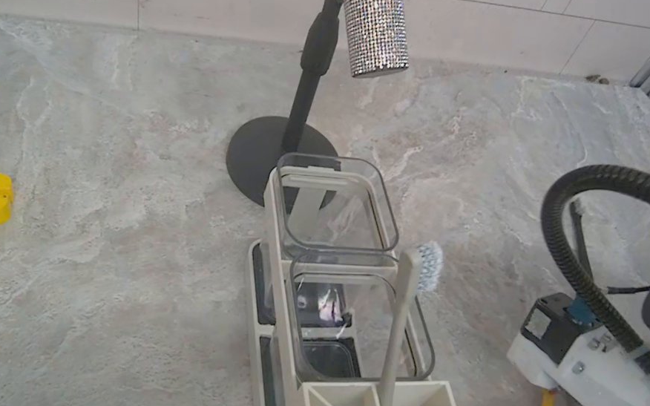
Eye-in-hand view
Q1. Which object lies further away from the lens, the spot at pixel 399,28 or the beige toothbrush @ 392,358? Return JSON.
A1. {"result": "spot at pixel 399,28"}

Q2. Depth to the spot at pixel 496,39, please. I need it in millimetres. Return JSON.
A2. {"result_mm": 728}

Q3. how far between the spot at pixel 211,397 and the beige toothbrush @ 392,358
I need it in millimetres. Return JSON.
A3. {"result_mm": 144}

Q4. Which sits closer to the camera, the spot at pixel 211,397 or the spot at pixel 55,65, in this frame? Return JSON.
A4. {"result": "spot at pixel 211,397"}

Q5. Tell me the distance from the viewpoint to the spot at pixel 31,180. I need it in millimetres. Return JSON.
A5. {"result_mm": 389}

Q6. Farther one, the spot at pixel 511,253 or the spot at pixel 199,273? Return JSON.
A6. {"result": "spot at pixel 511,253"}

